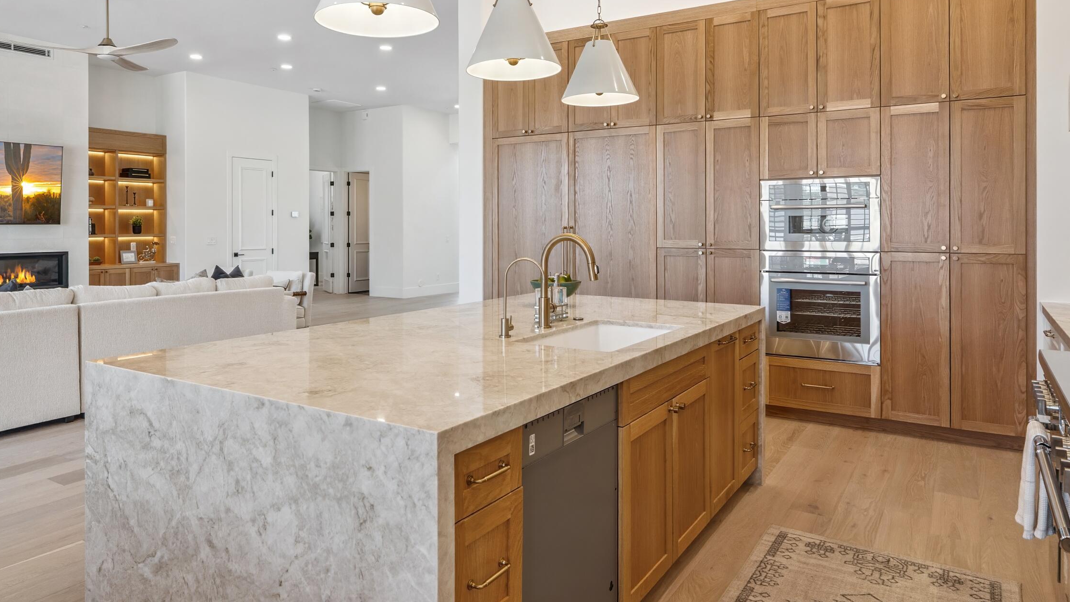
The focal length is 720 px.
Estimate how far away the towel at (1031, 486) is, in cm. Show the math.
Endpoints: (1031, 419), (1036, 539)
Actual size: about 41.2 cm
Size in pixels = sqrt((1036 - 1031)^2 + (539 - 419)^2) = 120 px
Distance from the camera = focal length * actual size / size in pixels = 720 * 41.2 / 120 = 247.2 cm
